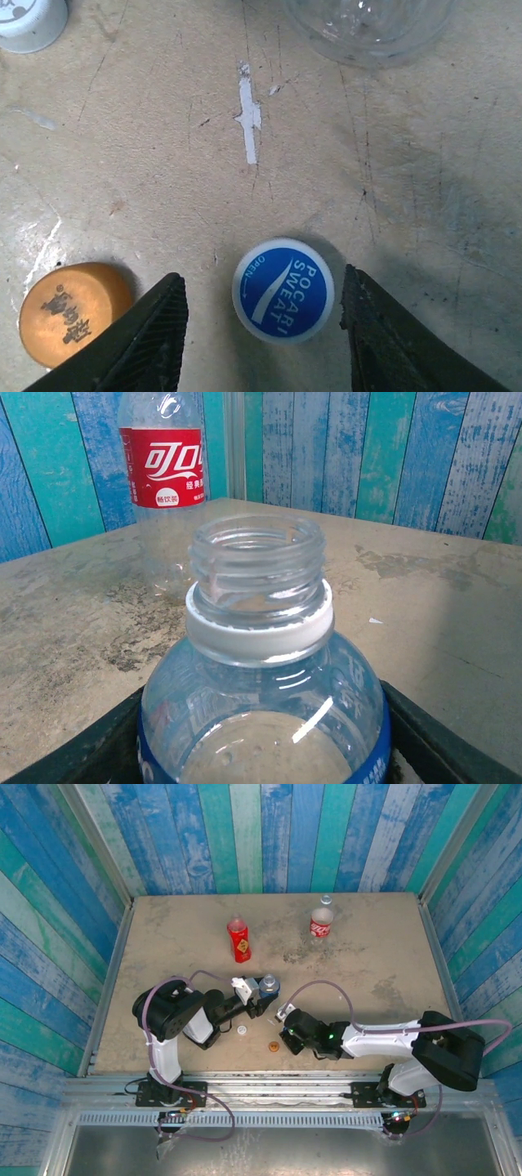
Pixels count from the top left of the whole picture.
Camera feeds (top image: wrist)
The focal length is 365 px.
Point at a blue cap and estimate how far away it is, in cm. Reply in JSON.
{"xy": [282, 289], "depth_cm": 10.6}
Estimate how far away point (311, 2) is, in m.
0.14
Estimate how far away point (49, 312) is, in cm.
10.6
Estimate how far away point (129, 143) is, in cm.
12.7
